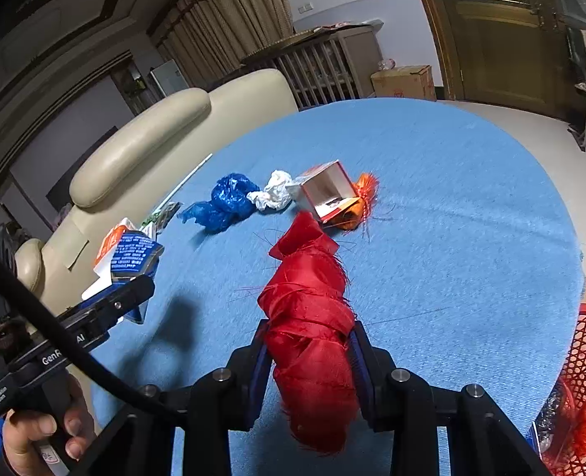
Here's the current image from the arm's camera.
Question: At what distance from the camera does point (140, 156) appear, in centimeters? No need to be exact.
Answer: 59 centimeters

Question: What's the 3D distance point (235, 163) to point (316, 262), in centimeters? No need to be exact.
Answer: 52 centimeters

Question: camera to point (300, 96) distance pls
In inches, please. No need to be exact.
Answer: 83 inches

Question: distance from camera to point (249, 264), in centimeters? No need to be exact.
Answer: 30 centimeters

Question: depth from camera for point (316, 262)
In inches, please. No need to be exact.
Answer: 5 inches

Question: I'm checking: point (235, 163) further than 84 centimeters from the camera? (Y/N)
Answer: N

